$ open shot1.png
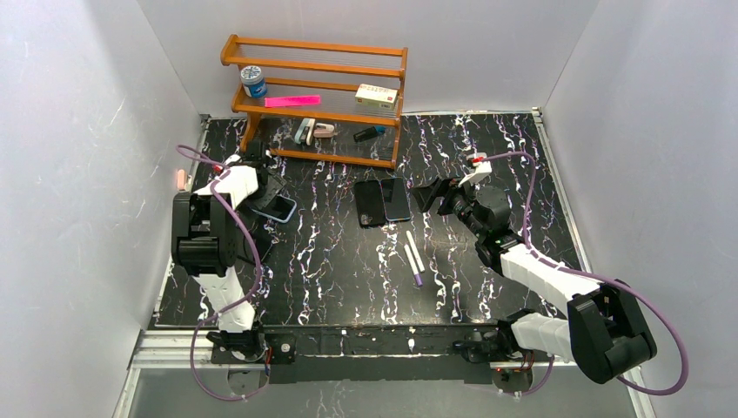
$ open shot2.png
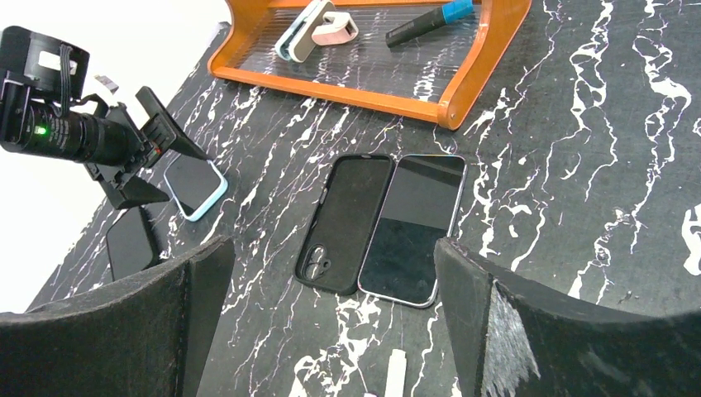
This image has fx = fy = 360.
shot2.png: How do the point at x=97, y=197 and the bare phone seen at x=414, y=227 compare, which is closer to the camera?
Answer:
Going with the bare phone seen at x=414, y=227.
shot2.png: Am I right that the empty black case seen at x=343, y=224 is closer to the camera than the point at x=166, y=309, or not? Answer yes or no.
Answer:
no
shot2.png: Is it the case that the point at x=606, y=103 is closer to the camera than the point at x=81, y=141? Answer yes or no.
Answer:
yes
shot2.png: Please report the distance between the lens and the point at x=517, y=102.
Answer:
13.6 in from the camera.
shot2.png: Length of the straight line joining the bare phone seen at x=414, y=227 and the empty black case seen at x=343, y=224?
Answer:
Roughly 3.1 in.
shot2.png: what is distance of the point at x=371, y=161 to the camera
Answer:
It's 15.5 in away.
